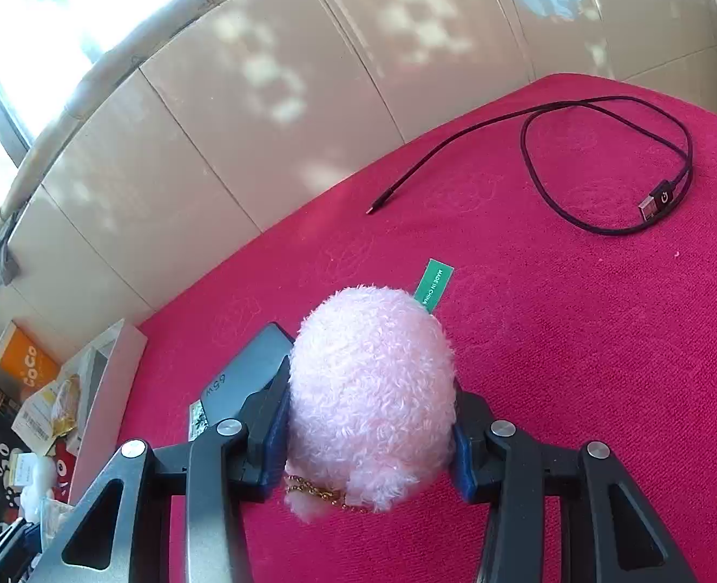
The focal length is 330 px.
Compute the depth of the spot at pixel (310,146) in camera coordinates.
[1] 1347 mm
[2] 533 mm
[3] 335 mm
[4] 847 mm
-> [3]
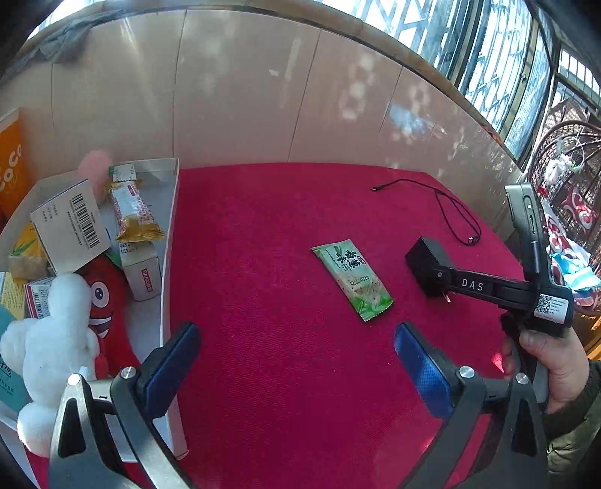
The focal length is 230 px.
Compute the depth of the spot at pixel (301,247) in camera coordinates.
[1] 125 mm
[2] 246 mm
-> [2]
